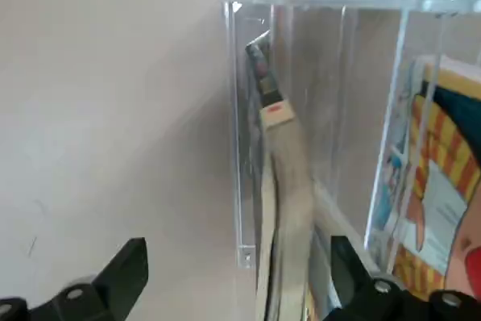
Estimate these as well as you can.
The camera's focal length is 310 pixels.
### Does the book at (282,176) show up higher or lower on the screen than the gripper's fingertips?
In the frame, the book at (282,176) appears higher than the gripper's fingertips.

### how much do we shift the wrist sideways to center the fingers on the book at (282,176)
About 1.7 centimetres to the right.

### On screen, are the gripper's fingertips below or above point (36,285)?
In the image, the gripper's fingertips are above point (36,285).

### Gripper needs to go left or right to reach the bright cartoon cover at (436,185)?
From what I can see, right.

